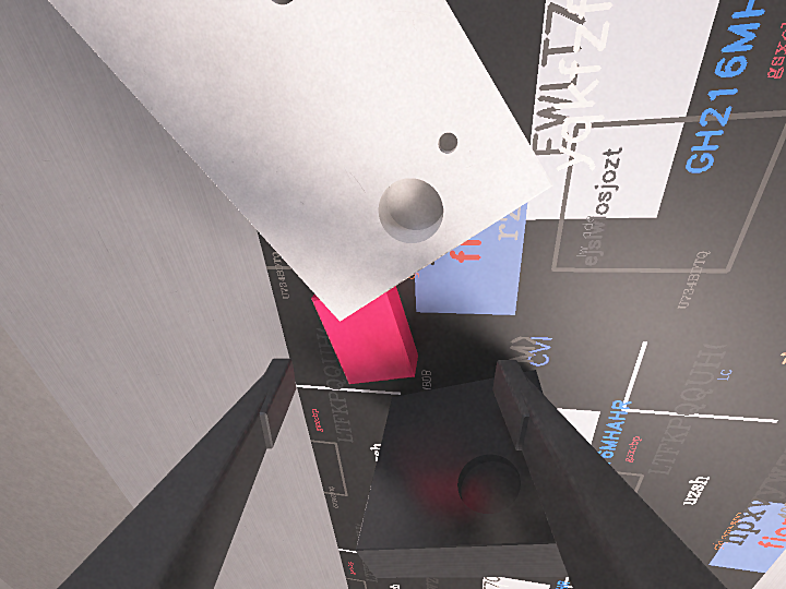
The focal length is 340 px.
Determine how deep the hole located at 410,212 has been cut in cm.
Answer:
About 1.3 cm
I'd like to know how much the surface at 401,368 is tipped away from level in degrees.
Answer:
About 1 degree
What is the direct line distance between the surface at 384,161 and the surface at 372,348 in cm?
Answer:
About 11.4 cm
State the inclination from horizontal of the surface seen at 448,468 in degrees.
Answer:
About 90 degrees
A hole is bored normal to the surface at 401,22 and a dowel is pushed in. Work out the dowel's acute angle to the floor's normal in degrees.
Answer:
About 0 degrees
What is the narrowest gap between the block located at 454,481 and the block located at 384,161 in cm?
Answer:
About 9.8 cm
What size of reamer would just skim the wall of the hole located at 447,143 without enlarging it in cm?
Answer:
About 0.5 cm
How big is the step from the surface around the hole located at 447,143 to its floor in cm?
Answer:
About 0.6 cm
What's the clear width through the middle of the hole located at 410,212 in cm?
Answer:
About 1.9 cm
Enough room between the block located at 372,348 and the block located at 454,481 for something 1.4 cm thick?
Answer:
Yes
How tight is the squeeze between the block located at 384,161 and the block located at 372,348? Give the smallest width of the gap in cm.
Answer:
About 1.0 cm
